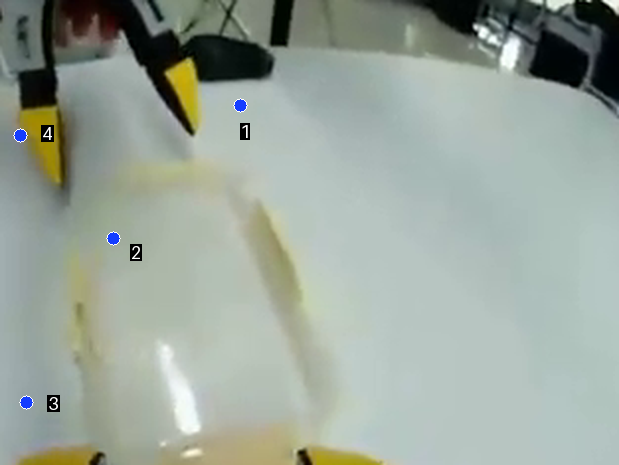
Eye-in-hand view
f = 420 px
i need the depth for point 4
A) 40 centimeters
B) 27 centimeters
B
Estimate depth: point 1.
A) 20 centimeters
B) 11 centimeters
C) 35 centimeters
C
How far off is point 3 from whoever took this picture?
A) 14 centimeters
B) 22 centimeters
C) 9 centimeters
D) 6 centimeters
A
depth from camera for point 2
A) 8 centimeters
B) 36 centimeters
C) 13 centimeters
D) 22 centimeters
D
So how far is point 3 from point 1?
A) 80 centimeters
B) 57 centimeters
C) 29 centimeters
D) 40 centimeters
C
